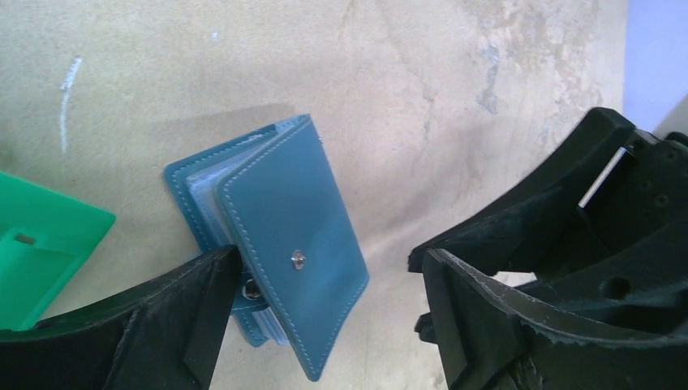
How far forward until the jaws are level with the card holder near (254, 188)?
12 mm along the approach axis.
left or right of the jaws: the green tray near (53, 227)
Left, as far as I can tell.
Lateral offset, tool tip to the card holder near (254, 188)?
Best guess: 29 mm left.
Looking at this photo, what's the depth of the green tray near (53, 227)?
It's roughly 94 mm from the lens.
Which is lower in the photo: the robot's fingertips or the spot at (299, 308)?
The spot at (299, 308) is lower in the photo.
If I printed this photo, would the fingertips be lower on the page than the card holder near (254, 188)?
Yes.
